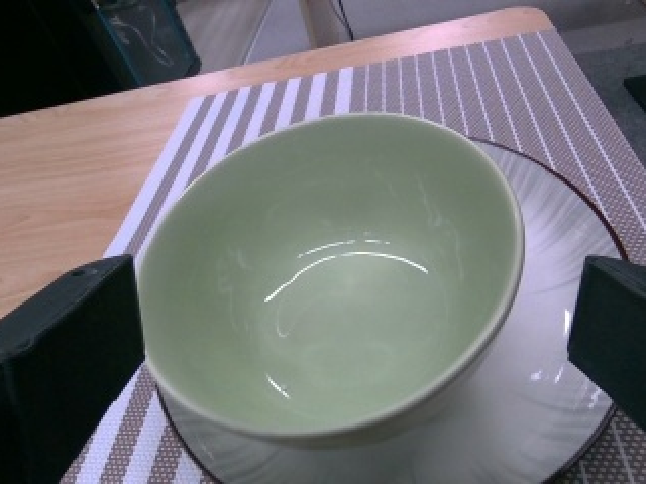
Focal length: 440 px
1. What's the spatial distance between the spot at pixel 158,55 and the spot at pixel 307,251 (cm)? Round it.
174
2. What's the distance between the white round plate near 558,384 and the spot at pixel 527,124 (cm)? Round it.
17
